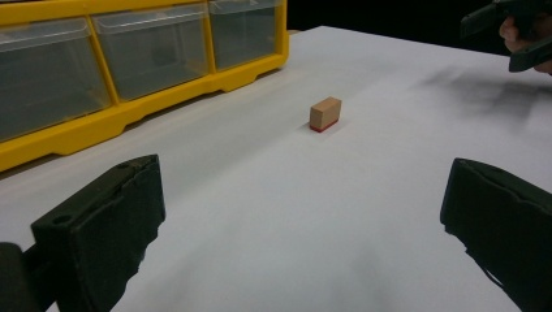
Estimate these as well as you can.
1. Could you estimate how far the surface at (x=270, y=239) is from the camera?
around 0.182 m
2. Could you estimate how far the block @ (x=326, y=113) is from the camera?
around 0.282 m
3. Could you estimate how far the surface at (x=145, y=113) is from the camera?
around 0.299 m
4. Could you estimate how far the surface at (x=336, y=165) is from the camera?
around 0.246 m
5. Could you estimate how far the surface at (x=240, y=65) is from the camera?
around 0.384 m
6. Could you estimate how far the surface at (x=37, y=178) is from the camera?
around 0.230 m
